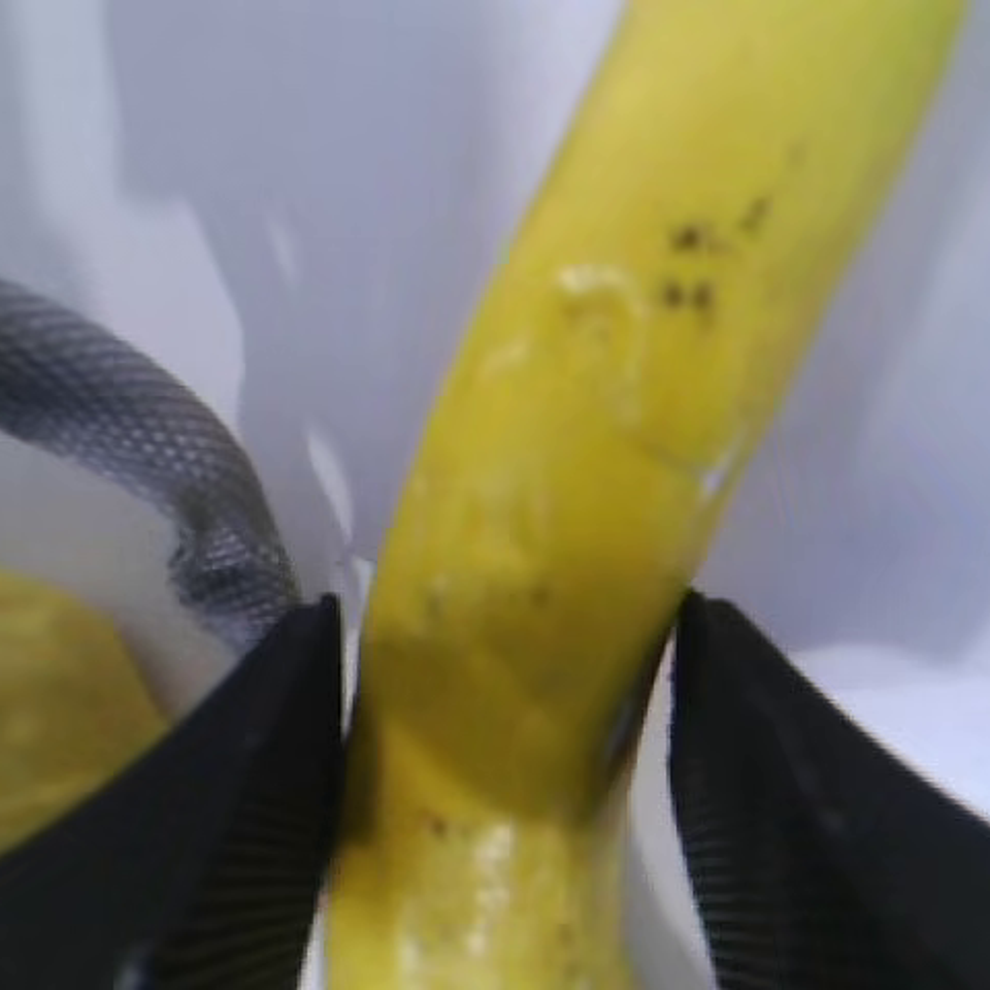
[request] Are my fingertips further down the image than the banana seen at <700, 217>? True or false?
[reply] True.
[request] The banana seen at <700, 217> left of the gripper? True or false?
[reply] False.
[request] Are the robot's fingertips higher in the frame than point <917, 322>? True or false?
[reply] False.
